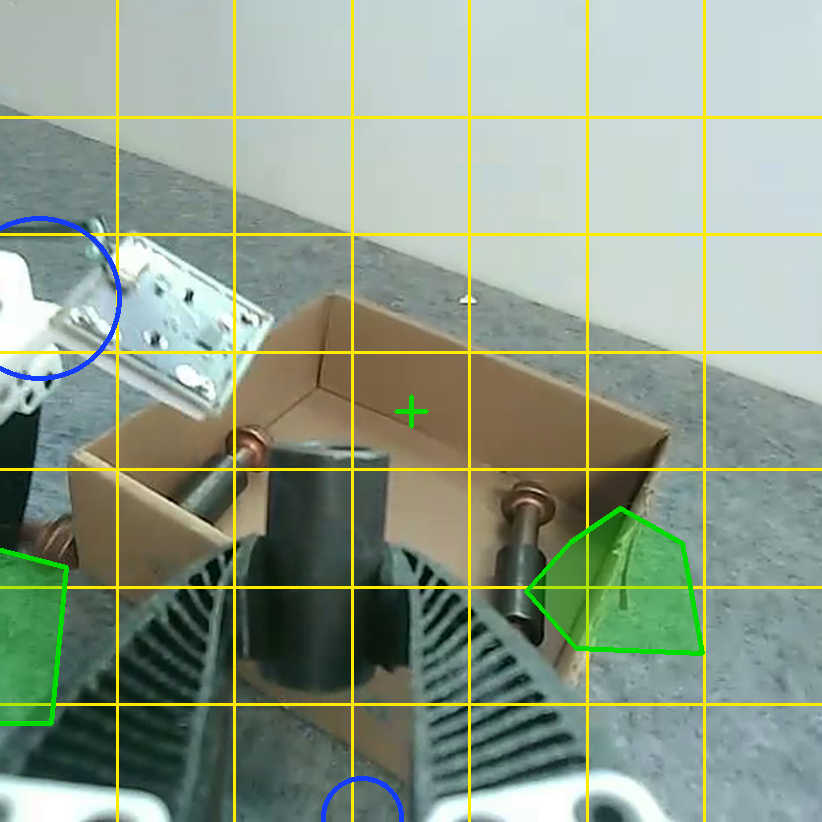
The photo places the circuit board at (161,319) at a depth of 0.171 m.
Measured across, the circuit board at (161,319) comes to 0.040 m.
